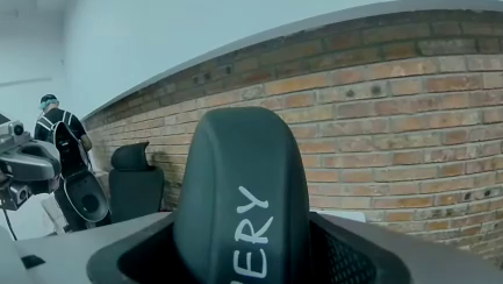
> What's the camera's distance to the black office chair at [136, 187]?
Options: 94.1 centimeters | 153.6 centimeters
94.1 centimeters
